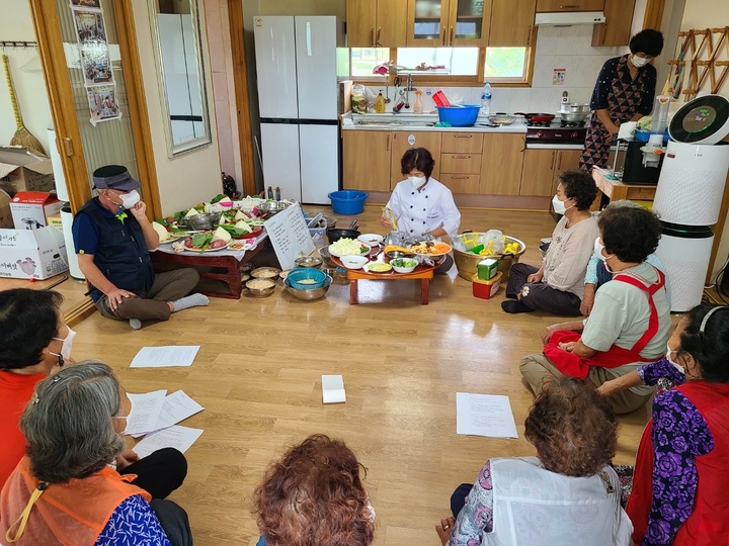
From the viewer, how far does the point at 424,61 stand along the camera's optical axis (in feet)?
20.1

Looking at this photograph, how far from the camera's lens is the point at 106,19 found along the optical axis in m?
3.37

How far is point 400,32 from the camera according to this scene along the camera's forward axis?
5676 mm

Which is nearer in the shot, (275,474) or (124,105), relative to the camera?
(275,474)

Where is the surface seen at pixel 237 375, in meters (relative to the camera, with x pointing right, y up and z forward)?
(-0.67, -0.54, 2.82)

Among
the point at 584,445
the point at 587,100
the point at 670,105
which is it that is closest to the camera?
the point at 584,445

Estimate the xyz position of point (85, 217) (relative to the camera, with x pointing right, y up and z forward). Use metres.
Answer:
(-1.59, 0.31, 3.04)

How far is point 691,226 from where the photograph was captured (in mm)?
3281

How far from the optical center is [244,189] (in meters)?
6.00

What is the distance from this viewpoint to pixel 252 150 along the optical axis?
5898mm

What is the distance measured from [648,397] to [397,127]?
4.00 meters

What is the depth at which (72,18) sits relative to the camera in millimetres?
3082

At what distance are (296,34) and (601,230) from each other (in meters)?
4.19

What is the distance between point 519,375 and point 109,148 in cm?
291

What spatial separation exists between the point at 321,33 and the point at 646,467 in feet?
16.3

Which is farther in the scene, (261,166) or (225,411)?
(261,166)

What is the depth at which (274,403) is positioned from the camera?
8.48ft

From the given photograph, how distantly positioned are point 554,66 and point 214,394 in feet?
16.5

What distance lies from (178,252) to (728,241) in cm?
380

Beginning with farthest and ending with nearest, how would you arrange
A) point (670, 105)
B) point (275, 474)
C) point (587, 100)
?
point (587, 100)
point (670, 105)
point (275, 474)

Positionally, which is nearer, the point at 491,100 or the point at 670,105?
the point at 670,105

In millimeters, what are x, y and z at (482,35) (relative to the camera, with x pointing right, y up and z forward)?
(1234, 2483, 5586)

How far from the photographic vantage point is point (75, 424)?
3.85 feet
